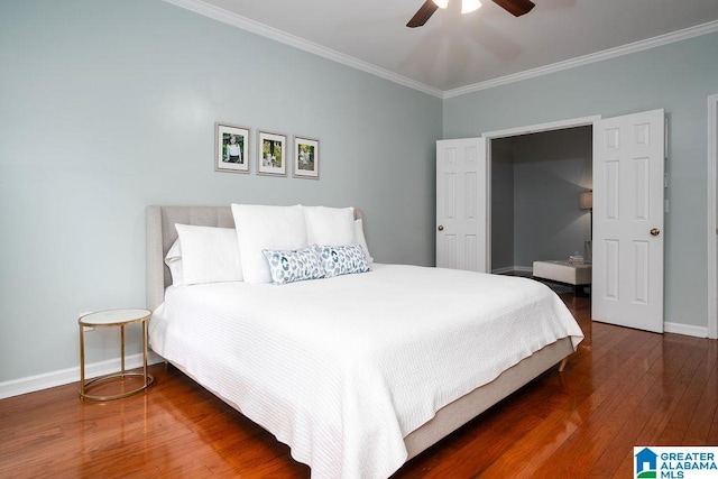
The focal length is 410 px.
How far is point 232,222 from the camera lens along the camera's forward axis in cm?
323

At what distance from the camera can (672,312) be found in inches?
149

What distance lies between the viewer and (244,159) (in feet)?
11.2

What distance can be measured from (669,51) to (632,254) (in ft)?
6.20

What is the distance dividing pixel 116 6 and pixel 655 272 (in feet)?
15.9

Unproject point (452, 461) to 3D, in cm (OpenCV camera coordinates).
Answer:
(41, 96, 177)

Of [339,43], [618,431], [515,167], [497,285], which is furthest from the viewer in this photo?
[515,167]

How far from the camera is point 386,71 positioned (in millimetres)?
4559

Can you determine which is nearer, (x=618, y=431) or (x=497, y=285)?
(x=618, y=431)

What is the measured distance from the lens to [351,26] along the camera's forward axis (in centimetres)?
350

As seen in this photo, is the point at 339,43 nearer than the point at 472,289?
No

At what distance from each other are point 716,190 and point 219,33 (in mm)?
4389

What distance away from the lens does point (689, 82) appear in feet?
12.0

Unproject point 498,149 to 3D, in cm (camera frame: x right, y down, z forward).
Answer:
(253, -162, 741)

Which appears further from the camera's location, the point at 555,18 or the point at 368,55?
the point at 368,55

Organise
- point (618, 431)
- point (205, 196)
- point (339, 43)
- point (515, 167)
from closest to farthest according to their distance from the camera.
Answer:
point (618, 431), point (205, 196), point (339, 43), point (515, 167)

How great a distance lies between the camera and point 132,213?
2.85 metres

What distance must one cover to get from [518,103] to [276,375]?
4331 mm

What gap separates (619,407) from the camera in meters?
2.25

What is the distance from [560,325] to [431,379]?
54.6 inches

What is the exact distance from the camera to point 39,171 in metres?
2.49

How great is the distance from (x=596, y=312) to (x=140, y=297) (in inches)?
165

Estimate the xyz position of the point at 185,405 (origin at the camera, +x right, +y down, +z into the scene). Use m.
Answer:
(-0.98, 0.94, 2.32)
